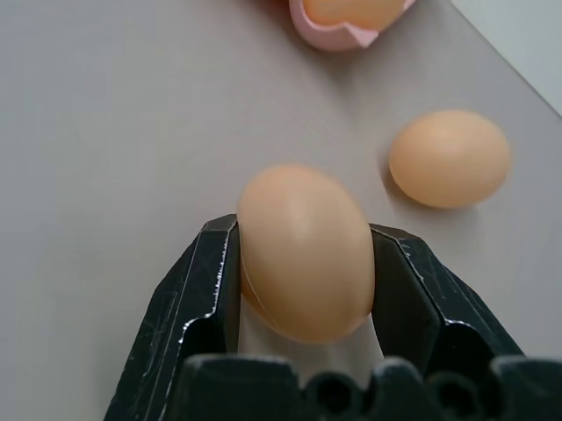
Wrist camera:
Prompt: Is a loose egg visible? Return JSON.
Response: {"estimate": true}

